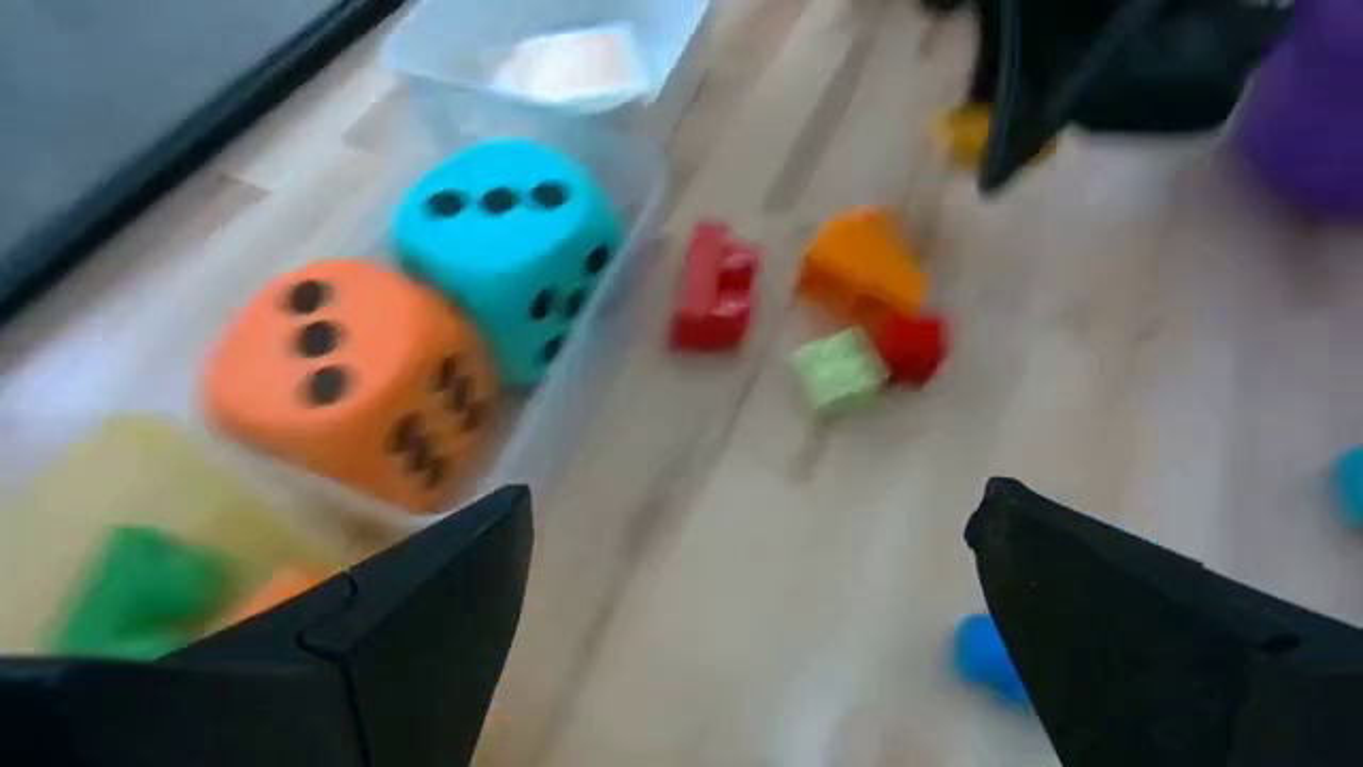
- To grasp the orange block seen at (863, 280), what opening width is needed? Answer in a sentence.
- The orange block seen at (863, 280) is roughly 6.0 centimeters across.
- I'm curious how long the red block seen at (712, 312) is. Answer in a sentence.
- The length of the red block seen at (712, 312) is about 6.4 centimeters.
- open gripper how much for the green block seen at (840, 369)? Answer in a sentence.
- Side to side, the width of the green block seen at (840, 369) is about 4.0 centimeters.
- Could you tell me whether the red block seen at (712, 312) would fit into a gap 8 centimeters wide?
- Yes
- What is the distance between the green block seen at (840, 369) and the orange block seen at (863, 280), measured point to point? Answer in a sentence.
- Going straight from the green block seen at (840, 369) to the orange block seen at (863, 280) covers 4.9 centimeters.
